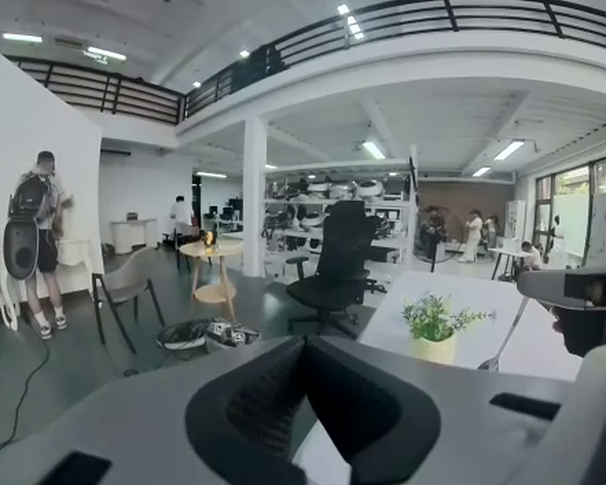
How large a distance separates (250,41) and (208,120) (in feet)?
14.225

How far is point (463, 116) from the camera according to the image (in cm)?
366.4

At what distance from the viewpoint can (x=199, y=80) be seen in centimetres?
789.7

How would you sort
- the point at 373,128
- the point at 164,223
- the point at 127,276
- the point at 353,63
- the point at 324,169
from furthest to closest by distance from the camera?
the point at 164,223 → the point at 373,128 → the point at 324,169 → the point at 353,63 → the point at 127,276

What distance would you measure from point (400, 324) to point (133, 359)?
2599 mm

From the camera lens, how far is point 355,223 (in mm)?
2458

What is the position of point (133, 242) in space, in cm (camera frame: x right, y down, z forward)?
(-661.9, 6.2, 690.8)

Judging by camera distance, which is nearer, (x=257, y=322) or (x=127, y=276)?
(x=127, y=276)

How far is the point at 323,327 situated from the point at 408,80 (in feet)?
11.860

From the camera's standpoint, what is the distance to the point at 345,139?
627.7 centimetres

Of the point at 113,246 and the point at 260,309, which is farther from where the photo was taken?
the point at 113,246

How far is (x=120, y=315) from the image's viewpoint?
8.277 feet

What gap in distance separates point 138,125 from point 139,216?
362.2 centimetres

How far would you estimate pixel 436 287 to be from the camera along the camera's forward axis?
1.254 metres

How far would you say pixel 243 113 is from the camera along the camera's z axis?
4.076 meters

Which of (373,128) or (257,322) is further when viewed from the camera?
(373,128)

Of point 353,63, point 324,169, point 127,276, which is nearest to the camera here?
point 127,276

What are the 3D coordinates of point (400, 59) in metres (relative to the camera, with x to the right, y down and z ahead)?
(1.465, -2.723, 2.313)

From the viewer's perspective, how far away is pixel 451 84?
2178 mm

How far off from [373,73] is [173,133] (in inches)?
252.04

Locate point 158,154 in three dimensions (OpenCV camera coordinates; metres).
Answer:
(-5.894, -3.536, 7.115)

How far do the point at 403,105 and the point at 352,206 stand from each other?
325.9cm

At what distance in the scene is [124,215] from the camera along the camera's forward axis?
641.9 centimetres
